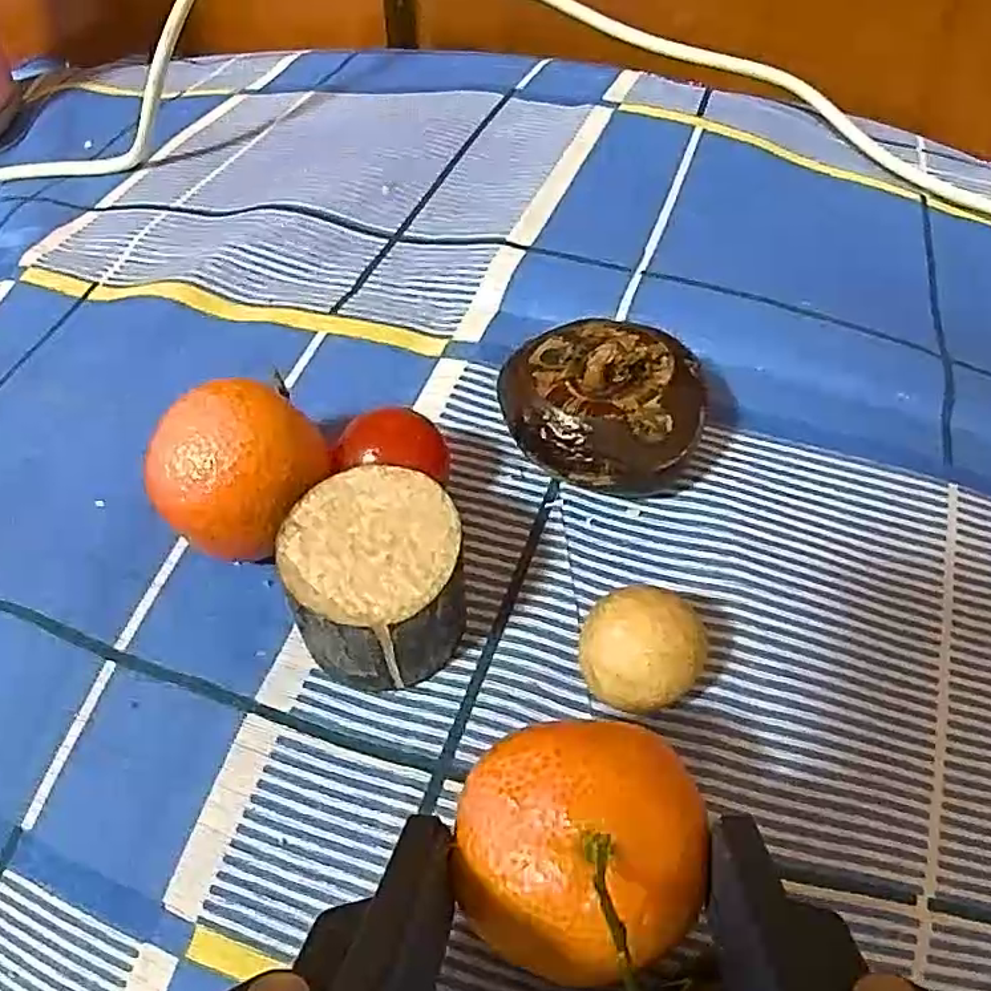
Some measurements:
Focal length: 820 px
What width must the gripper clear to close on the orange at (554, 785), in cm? 3.5 cm
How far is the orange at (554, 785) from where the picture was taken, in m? 0.110 m
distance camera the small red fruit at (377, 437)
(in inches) 6.3 in
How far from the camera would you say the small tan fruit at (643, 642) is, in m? 0.144 m
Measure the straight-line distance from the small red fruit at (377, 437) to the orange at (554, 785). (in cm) 8.6 cm
